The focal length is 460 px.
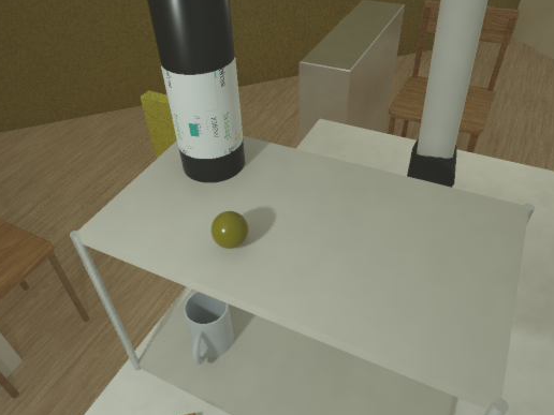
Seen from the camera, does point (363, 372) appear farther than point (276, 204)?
Yes

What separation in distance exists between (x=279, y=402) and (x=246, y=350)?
106mm

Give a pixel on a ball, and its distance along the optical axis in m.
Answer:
(229, 230), 0.493 m

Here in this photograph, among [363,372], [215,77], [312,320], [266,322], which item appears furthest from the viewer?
[266,322]

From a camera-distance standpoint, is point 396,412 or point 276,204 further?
point 396,412

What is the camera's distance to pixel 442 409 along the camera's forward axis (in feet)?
2.265

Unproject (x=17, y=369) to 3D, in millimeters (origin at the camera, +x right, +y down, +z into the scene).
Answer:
(-1037, 648, 1785)

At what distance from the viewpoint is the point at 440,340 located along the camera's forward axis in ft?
1.410

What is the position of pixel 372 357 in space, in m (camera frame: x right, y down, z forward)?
(0.088, 0.139, 0.426)

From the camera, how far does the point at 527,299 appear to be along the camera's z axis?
2.790ft

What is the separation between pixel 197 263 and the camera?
0.507m

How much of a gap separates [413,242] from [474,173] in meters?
0.694

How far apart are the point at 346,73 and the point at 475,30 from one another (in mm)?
1047

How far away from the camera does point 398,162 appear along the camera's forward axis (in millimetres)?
1165

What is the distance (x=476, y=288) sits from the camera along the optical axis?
0.472 m

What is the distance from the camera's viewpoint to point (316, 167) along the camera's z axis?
62.9 cm

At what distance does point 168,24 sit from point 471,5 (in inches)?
17.17

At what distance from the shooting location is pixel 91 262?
581 mm

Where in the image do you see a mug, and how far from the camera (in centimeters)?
(210, 334), 71.4 centimeters
